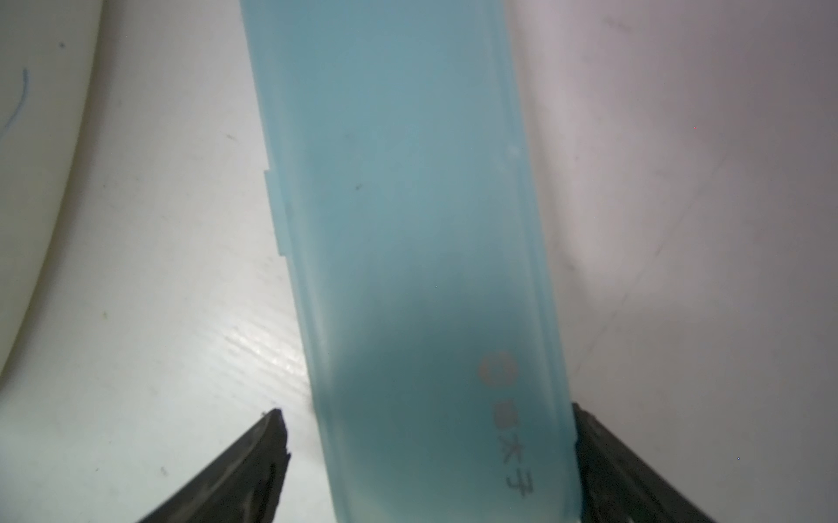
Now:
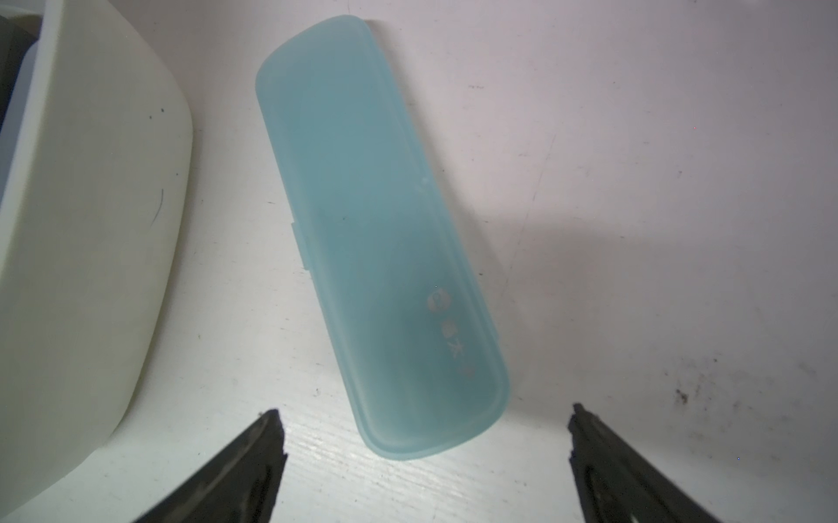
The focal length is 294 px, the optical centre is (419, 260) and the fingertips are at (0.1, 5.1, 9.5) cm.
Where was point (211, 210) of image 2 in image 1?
[132, 122]
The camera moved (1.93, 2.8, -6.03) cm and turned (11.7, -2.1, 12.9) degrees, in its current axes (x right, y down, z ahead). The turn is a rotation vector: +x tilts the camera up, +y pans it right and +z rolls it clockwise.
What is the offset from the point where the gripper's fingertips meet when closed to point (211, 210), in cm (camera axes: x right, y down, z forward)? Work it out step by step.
Match in image 1: (132, 122)
Lens distortion: small
With the camera's turn undone = (132, 122) rotated by (-11.7, 2.1, -12.9) degrees = (150, 252)
Disparity in x = 150 − 211 = -61 px
Pixels from centre = 150 − 419 = -269 px
Depth = (focal length × move right − pixels from centre × move ahead) / disparity = (294 × 1.93 − (-269) × (-6.03)) / (-61) = (567.42 − 1622.07) / (-61) = -1054.65 / (-61) = 17.3 cm
Right of the camera ≈ -12.4 cm
Down from the camera ≈ -2.7 cm
Offset = (right, down, depth) − fingertips = (-12.4, -2.7, 17.3) − (0.1, 5.1, 9.5) = (-12.5, -7.8, 7.8) cm
Would the fingertips close on that exact spot? no
